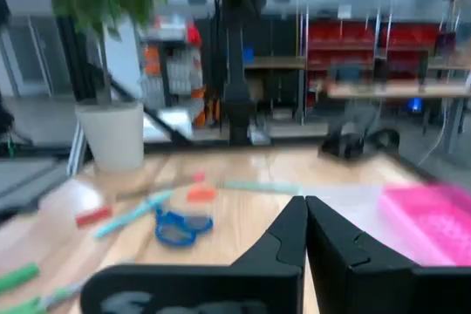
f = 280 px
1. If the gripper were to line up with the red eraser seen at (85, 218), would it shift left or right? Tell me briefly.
The red eraser seen at (85, 218)? left.
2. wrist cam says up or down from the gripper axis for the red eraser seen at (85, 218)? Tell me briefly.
Needs to go down.
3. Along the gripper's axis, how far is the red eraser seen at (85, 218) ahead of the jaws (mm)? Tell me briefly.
Approx. 273 millimetres.
